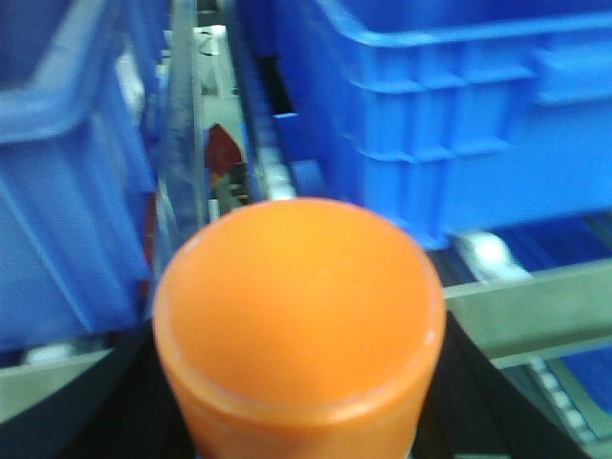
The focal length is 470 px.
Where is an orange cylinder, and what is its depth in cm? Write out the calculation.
Pixel: (298, 306)
Opposite edges: (153, 328), (444, 328)
Size in pixels = 444 − 153 = 291 px
True size ≈ 4.7 cm
Distance = focal length × true size ÷ size in pixels = 470 × 4.7 ÷ 291 = 7.6 cm
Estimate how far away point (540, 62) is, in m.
0.261
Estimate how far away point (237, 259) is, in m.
0.085
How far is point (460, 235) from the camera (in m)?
0.362
